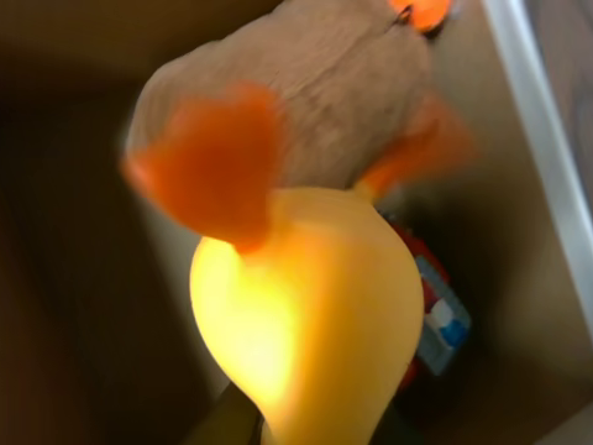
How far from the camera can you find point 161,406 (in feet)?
0.611

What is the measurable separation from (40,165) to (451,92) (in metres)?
0.176

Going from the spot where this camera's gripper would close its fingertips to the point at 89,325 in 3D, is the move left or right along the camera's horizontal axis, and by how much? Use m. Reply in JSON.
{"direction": "left", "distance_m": 0.094}

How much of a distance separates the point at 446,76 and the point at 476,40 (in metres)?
0.017

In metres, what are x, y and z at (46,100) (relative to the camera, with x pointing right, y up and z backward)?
(-0.110, 0.054, -0.176)

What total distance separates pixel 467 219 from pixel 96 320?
6.70 inches

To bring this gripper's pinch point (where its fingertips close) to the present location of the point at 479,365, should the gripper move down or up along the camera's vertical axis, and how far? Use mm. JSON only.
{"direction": "down", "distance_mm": 33}

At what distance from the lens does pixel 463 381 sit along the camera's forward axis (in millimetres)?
185

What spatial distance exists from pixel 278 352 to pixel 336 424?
14 mm

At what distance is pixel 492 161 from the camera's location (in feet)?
0.490

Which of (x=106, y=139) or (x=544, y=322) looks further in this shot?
(x=106, y=139)

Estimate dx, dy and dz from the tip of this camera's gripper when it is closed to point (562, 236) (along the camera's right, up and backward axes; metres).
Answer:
(0.090, 0.030, -0.040)

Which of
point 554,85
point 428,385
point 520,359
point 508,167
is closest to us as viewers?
point 508,167

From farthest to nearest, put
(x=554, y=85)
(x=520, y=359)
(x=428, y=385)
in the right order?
(x=554, y=85)
(x=428, y=385)
(x=520, y=359)

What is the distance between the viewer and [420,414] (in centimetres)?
17.7

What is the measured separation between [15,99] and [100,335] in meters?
0.108

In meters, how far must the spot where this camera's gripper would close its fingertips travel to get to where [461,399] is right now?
0.116

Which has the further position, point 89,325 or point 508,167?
point 89,325

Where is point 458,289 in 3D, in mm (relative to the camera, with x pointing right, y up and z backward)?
(78, -32, -191)

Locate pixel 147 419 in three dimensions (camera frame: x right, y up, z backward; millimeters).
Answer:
(-68, -90, -184)

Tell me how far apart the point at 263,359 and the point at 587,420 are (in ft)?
0.453

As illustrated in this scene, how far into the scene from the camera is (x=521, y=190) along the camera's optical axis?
0.143 meters

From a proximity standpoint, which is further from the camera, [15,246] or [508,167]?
[15,246]

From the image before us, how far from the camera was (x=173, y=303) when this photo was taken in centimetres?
19.0

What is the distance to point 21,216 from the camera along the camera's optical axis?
0.573 feet

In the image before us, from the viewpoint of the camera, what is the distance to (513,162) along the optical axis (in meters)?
0.142

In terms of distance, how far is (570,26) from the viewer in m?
0.270
